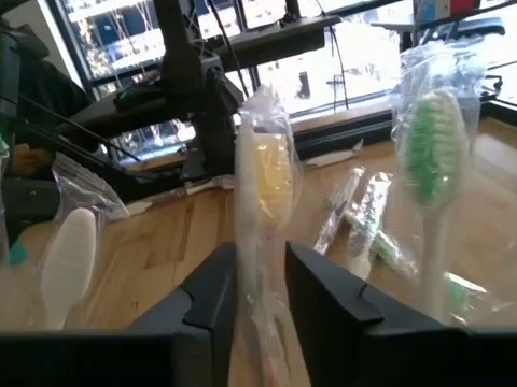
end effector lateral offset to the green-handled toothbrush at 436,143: Right by 41 millimeters.
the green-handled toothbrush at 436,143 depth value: 88 millimeters.
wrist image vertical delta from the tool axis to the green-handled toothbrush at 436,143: Up by 37 millimeters.
